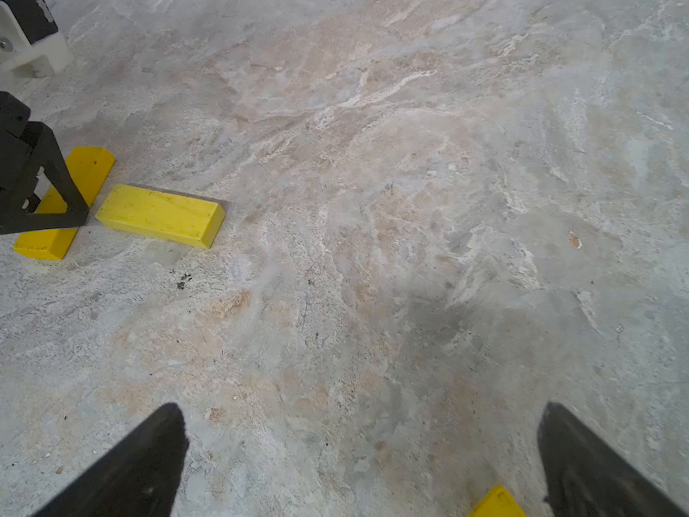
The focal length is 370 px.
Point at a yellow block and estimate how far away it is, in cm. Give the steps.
Pixel: (145, 212)
Edge pixels: (156, 237), (165, 192)
Span in pixels = √((165 − 156)² + (237 − 192)²) = 46 px
Physical span ≈ 3.3 cm
Distance = focal length × physical span ÷ span in pixels = 370 × 3.3 ÷ 46 = 26.5 cm
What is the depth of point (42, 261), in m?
0.271
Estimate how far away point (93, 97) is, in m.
0.365
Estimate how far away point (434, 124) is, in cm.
30.0
